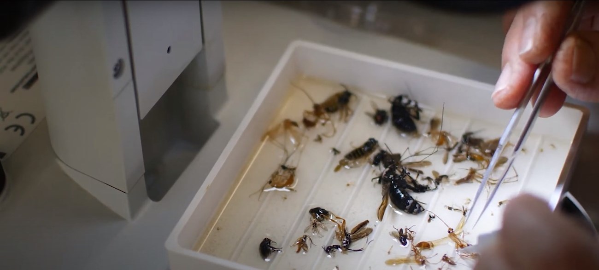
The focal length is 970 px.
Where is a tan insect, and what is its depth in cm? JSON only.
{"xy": [442, 138], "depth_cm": 32.1}
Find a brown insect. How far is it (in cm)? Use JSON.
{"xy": [327, 109], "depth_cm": 33.1}
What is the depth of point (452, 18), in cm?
37.2
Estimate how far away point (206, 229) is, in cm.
29.6
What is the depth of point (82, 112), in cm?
27.5
